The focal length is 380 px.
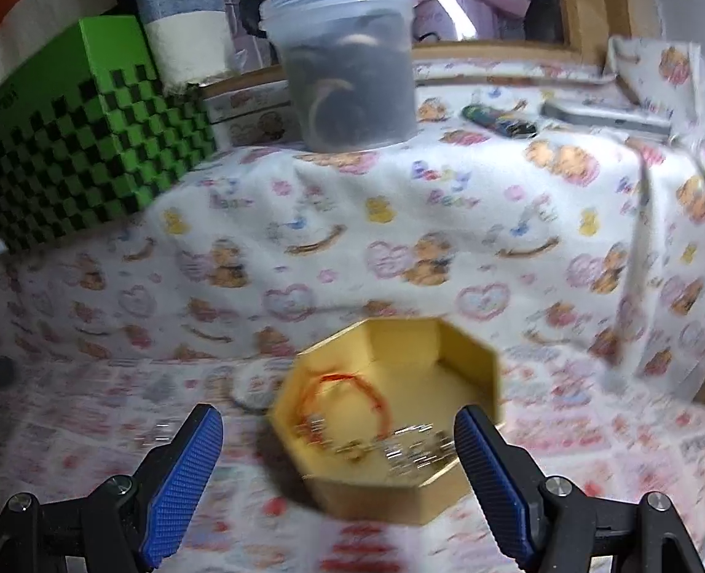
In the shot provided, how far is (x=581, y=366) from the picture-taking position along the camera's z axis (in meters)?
0.230

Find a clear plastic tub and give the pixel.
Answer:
(349,67)

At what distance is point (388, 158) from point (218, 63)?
0.473ft

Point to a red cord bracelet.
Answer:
(349,408)

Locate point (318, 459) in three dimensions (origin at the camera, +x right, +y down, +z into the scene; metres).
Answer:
(-0.019, 0.098, 0.197)

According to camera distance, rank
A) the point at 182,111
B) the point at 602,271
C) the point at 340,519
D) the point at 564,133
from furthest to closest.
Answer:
the point at 182,111 → the point at 602,271 → the point at 564,133 → the point at 340,519

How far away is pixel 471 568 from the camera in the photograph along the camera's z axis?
0.432 ft

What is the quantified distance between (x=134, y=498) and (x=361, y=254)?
19.0cm

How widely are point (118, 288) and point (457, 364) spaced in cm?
26.2

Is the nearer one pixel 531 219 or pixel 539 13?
pixel 531 219

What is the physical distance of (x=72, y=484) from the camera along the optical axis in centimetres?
18.6

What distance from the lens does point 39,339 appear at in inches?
12.28

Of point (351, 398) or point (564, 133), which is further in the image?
point (351, 398)

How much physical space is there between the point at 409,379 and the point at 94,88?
0.872ft

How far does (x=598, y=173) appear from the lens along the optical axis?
0.591 ft

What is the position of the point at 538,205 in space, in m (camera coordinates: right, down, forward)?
(0.106, -0.047, 0.193)

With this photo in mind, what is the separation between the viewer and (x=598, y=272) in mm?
214

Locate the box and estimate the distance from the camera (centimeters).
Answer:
[389, 417], 21.7 centimeters

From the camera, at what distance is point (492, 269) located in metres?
0.229

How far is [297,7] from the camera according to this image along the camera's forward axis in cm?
16.5
